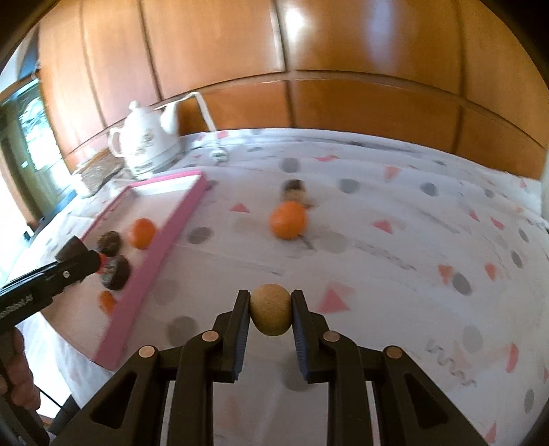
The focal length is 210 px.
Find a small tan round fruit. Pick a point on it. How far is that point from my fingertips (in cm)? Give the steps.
Where the fingertips would meet: at (271, 297), depth ~ 12.9 cm
Small tan round fruit: at (269, 309), depth ~ 10.5 cm
Forward = object depth - fingertip depth = 10.5 - 12.9 = -2.4 cm
Right of the fingertips ~ -0.1 cm
Down from the fingertips ~ 0.0 cm
Distance = sqrt(forward**2 + right**2 + down**2) = sqrt((-2.4)**2 + (-0.1)**2 + 0.0**2) = 2.4 cm
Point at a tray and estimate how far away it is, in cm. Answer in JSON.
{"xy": [161, 247], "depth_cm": 21.0}
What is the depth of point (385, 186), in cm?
27.2
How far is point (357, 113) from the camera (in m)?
0.36
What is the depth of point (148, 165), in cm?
41.4
